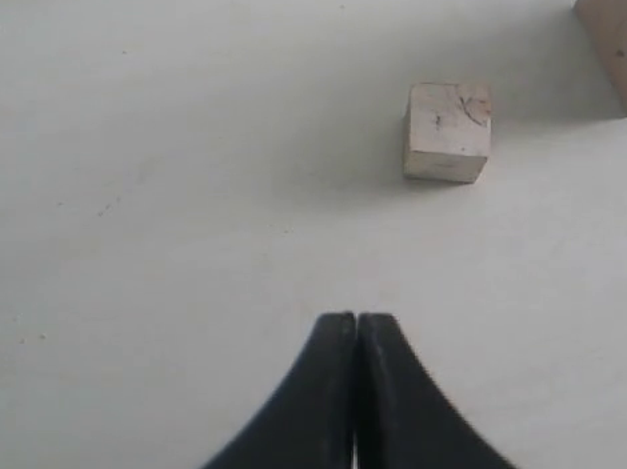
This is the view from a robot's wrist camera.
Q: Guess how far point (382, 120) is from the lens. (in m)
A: 0.365
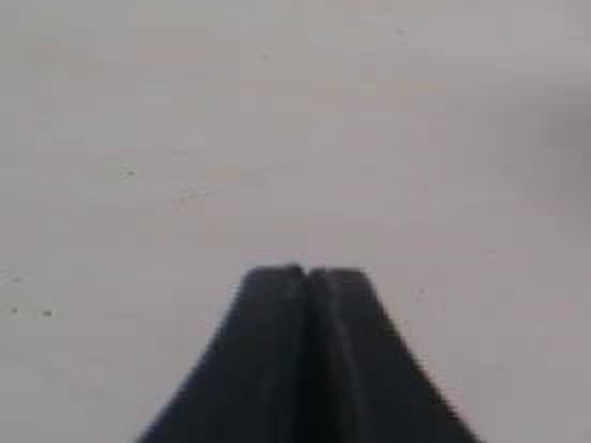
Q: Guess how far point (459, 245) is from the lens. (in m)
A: 0.382
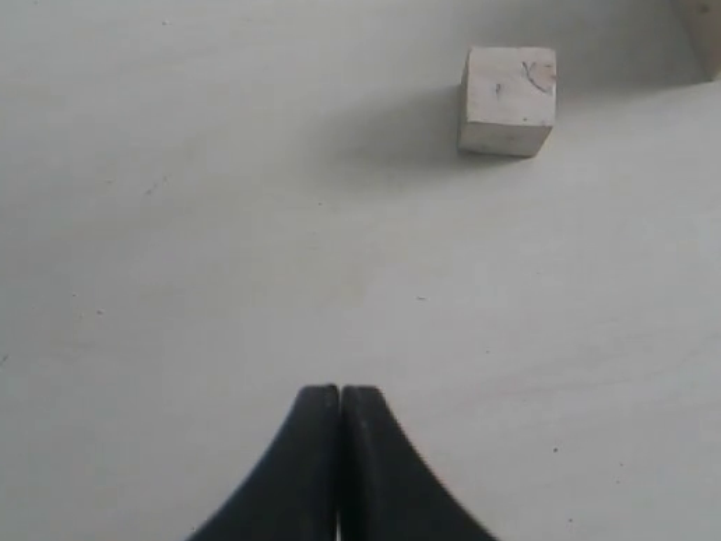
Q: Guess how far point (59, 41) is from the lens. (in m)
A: 0.379
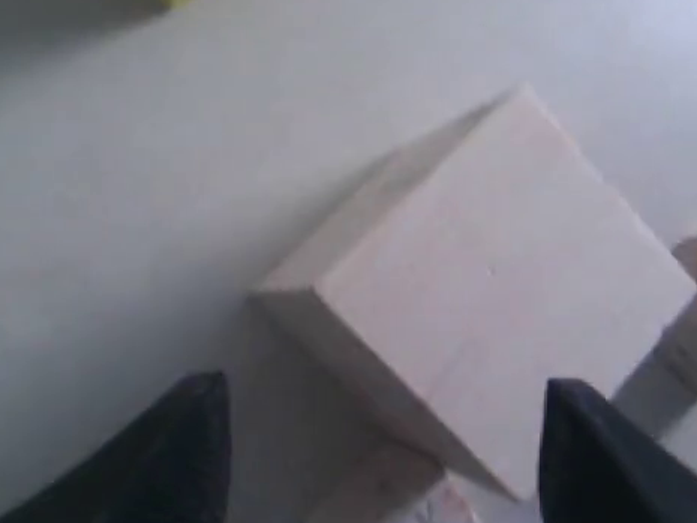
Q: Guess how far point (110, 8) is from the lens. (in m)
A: 0.238
